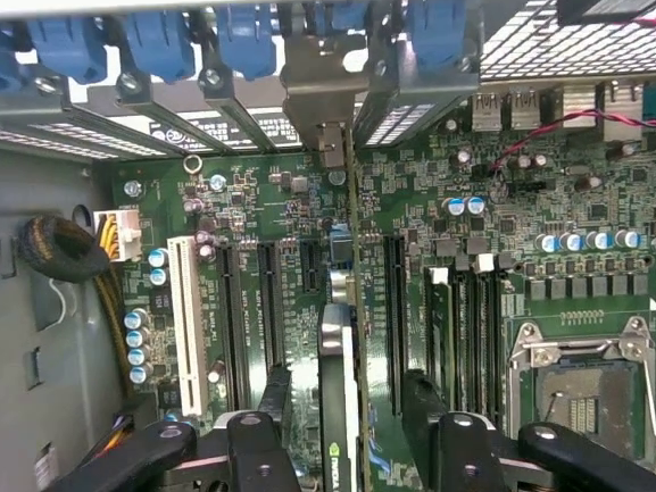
When the spot at (514, 111) and the spot at (362, 72) are compared by distance to the camera, the closer is the spot at (362, 72).
The spot at (262, 376) sits 226 millimetres from the camera.
Relative to the camera, the spot at (376, 475) sits at a depth of 231 millimetres.
The z-distance from the camera to the spot at (110, 92) is 114 millimetres.
